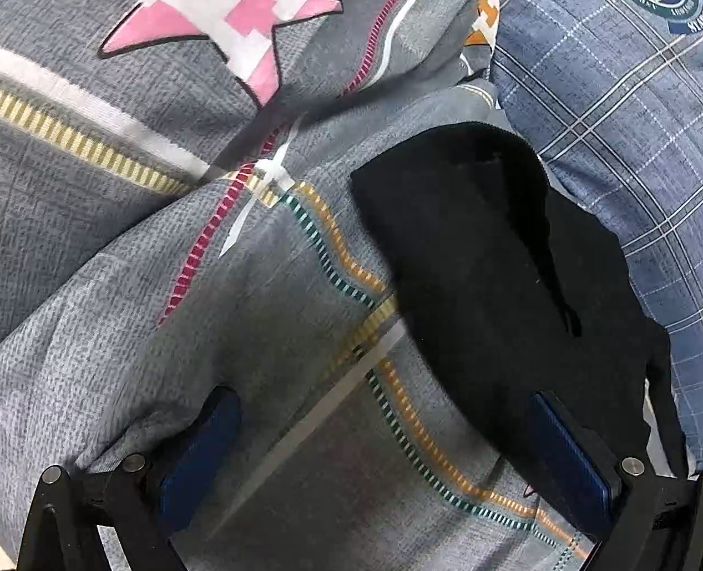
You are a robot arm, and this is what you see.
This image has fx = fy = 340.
(1) Quick one: depth of the surface at (479, 494)?
Solution: 133 mm
(2) quick q: the surface at (656, 223) under 570 mm from the cam?
Solution: Yes
(3) camera distance: the surface at (596, 176) less than the surface at (240, 373)?
Solution: No
(4) depth check: the surface at (373, 87) beyond the surface at (456, 480)?
Solution: Yes
(5) is the surface at (246, 532) further away than 40 mm from cam
Solution: Yes
